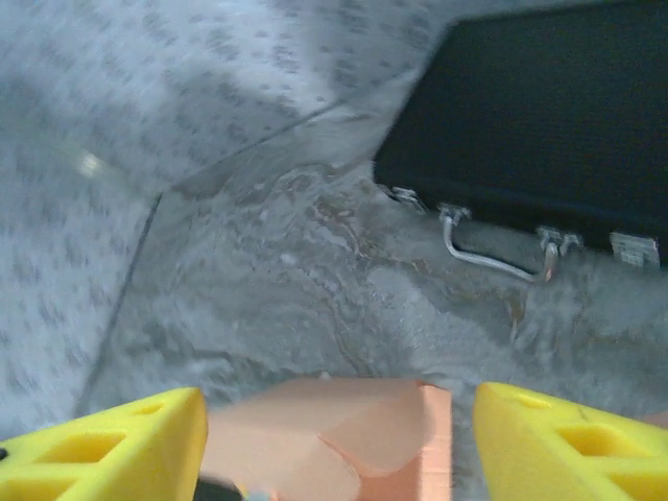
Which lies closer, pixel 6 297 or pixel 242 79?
pixel 242 79

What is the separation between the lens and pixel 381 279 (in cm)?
43.1

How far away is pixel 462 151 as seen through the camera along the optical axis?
1.159 feet

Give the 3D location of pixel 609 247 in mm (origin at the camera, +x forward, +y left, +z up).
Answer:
(284, -192, 2)

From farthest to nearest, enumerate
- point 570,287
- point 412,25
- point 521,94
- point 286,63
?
point 286,63 → point 412,25 → point 521,94 → point 570,287

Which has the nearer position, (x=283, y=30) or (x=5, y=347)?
(x=283, y=30)

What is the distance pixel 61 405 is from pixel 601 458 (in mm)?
851

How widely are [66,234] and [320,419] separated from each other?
73.3 centimetres

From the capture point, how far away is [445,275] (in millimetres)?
387

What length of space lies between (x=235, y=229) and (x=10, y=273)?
1.301ft

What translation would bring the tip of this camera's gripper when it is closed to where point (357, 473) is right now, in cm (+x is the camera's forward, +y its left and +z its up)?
(11.7, -1.0, -8.0)

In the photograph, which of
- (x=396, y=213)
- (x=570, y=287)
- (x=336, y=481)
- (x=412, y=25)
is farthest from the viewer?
(x=412, y=25)

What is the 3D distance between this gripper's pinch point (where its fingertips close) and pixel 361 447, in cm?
14.6

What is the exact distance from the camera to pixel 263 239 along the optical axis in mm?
589

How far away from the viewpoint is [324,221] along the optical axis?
526 mm

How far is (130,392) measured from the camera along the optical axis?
2.053 ft

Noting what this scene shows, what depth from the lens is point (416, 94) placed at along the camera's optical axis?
16.55 inches

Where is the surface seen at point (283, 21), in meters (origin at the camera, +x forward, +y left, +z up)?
(0.529, 0.068, 0.300)

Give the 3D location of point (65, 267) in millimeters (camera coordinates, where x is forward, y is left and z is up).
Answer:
(750, 502, -31)

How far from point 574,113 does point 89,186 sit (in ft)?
2.787

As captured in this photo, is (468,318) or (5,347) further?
(5,347)

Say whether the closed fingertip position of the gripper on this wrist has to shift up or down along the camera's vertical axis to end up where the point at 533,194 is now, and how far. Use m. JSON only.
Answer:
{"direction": "up", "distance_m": 0.077}

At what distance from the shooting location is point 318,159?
59.1 centimetres

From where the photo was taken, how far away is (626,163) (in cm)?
26.6

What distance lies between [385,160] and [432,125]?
0.181ft

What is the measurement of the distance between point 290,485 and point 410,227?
0.981 feet

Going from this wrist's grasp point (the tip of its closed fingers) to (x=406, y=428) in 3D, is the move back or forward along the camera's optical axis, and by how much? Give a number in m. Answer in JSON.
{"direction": "forward", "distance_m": 0.158}
